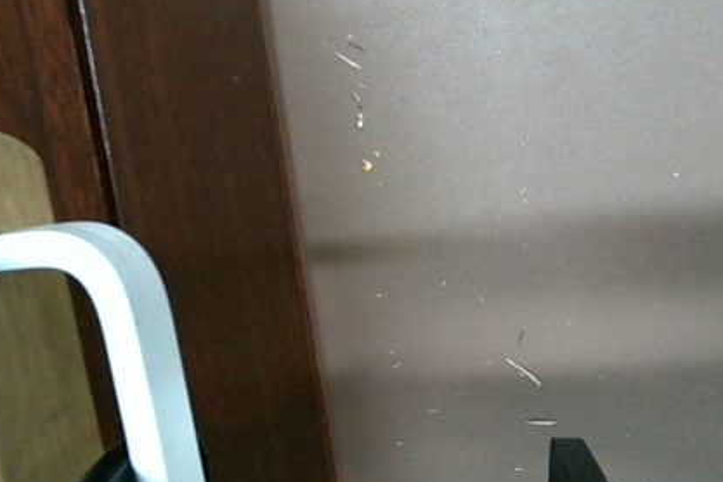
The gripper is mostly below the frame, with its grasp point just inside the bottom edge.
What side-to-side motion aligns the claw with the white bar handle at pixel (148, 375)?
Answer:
The off-center distance of the white bar handle at pixel (148, 375) from the gripper centerline is 3.8 centimeters left.
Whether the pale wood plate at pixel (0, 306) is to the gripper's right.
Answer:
no
